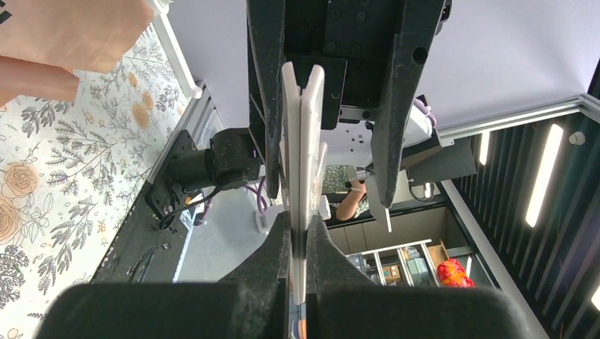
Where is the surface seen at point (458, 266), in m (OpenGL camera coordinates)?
(1.877, -1.148, -3.726)

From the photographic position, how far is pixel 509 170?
3.517 m

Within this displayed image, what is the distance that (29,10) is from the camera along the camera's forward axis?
0.156 meters

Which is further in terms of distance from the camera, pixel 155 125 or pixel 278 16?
pixel 155 125

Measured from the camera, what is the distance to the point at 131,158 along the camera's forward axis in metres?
0.441

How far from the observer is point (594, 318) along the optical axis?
278.4 cm

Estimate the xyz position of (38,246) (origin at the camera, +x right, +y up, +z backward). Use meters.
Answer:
(-0.230, -0.068, -0.282)

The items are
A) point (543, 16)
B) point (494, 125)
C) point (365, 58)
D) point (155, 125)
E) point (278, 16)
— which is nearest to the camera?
point (278, 16)

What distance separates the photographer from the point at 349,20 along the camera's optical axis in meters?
0.185

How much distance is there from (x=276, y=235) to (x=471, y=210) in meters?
4.917

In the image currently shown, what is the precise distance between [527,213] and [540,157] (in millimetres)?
652

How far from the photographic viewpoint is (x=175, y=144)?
1.826ft

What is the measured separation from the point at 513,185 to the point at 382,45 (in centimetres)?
403.2

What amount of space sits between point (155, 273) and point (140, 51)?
35.3cm

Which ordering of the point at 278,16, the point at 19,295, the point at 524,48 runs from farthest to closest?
the point at 524,48 > the point at 19,295 > the point at 278,16

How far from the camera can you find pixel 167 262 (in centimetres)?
45.5

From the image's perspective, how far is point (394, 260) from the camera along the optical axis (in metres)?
4.253

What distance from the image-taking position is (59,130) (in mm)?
334

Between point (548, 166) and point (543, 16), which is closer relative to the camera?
point (543, 16)

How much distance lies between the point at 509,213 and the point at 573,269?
851mm

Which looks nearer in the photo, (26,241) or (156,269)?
(26,241)

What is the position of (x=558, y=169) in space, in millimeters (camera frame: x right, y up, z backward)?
(2339, 3, -2835)

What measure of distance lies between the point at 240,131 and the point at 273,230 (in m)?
0.405
